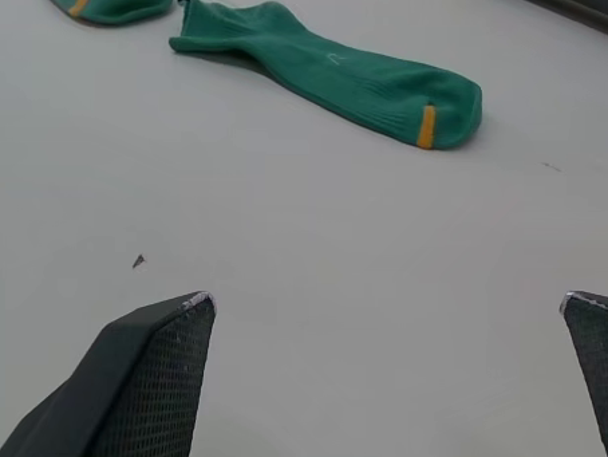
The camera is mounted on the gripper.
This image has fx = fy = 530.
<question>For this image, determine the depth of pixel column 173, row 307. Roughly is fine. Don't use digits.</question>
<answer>nine centimetres</answer>
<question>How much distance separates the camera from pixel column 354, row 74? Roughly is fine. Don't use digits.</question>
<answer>thirty-five centimetres</answer>
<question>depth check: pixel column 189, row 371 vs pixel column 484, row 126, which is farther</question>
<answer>pixel column 484, row 126</answer>
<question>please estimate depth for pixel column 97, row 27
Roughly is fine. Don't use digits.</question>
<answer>thirty-seven centimetres</answer>
